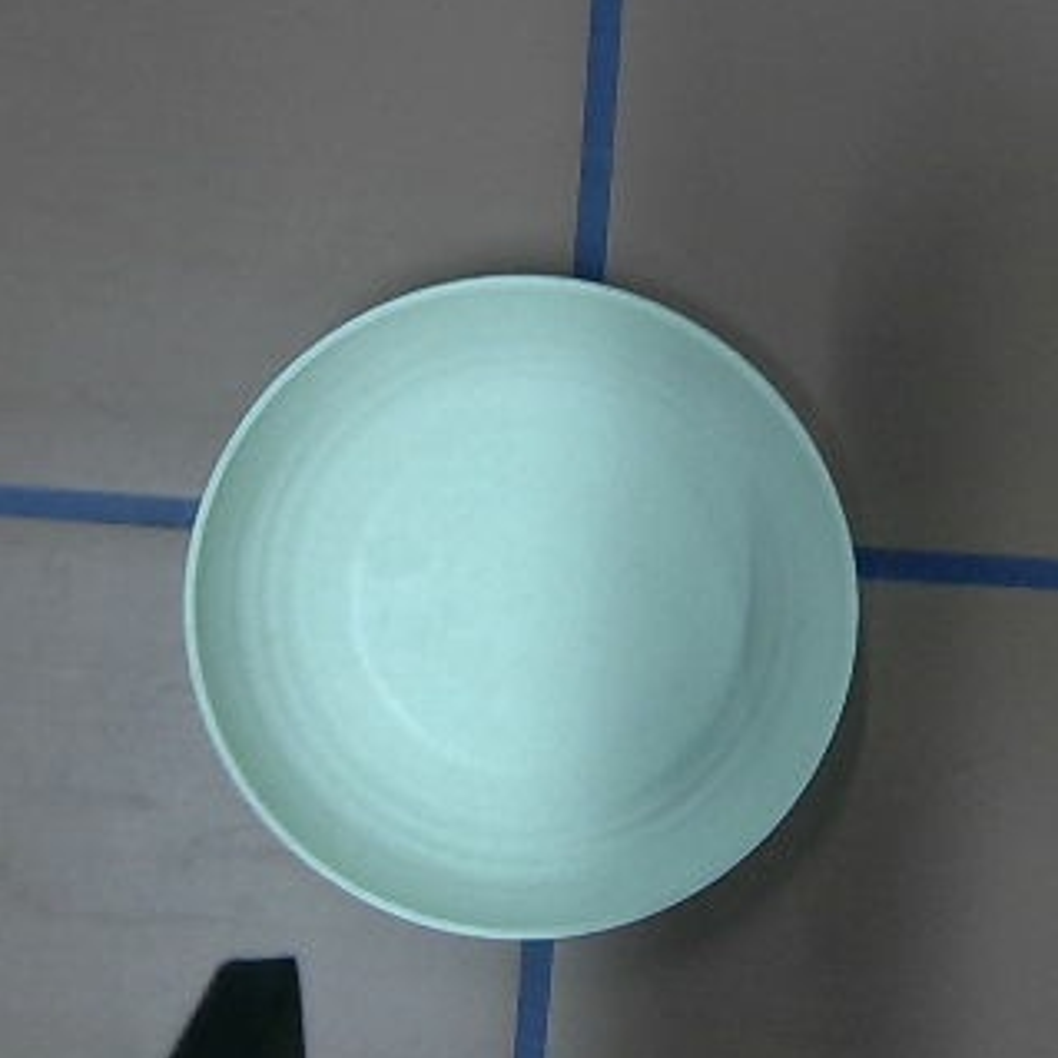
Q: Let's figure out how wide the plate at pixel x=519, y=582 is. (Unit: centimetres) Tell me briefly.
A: Close to 20.1cm.
